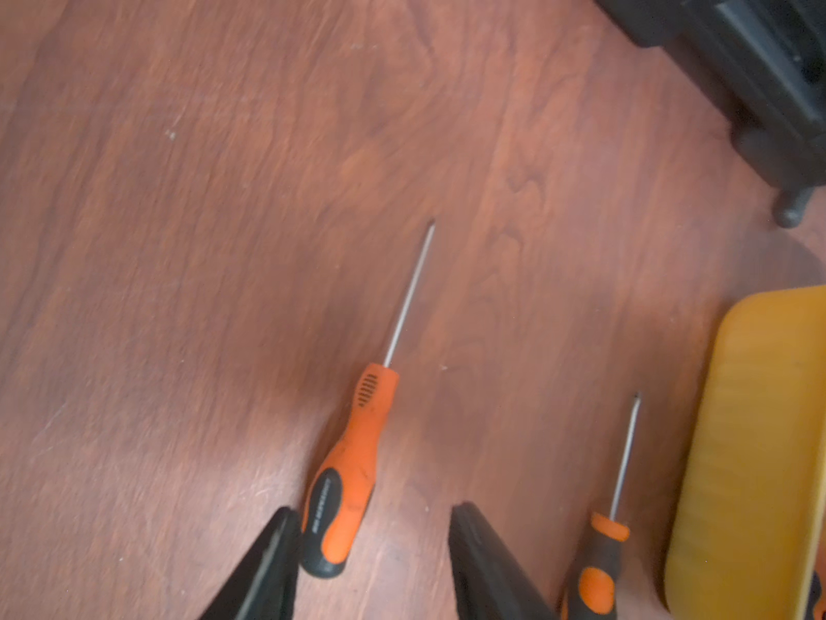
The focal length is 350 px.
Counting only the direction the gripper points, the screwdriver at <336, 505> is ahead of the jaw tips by 2.9 centimetres.
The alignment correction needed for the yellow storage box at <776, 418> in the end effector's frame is 22.1 centimetres right and 4.5 centimetres down.
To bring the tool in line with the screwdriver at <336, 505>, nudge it left.
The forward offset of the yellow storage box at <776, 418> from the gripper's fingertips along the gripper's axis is 8.6 centimetres.
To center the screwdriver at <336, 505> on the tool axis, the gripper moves 1.7 centimetres left and 3.5 centimetres down.
